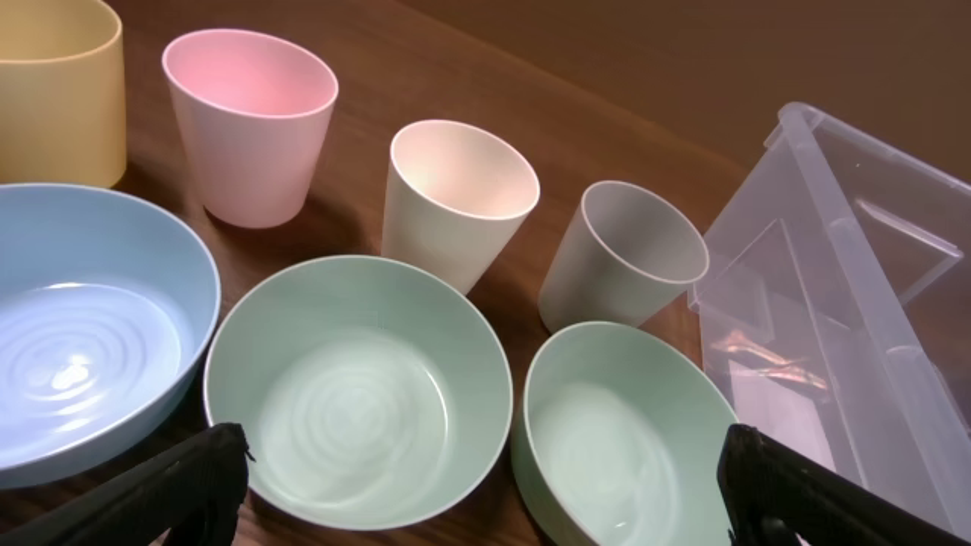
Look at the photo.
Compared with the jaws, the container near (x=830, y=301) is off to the right.
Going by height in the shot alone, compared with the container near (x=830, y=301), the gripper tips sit lower.
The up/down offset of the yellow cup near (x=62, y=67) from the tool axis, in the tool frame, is 0.06 meters up.
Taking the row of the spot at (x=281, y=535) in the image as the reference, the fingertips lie above it.
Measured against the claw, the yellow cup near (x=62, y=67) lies left.
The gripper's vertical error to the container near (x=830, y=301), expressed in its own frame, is 0.04 meters down.
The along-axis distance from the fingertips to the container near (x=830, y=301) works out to 0.13 meters.
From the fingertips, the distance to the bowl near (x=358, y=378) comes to 0.16 meters.
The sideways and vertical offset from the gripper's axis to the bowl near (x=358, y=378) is 0.06 meters left and 0.08 meters down.
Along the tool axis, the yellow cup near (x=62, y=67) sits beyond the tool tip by 0.14 meters.
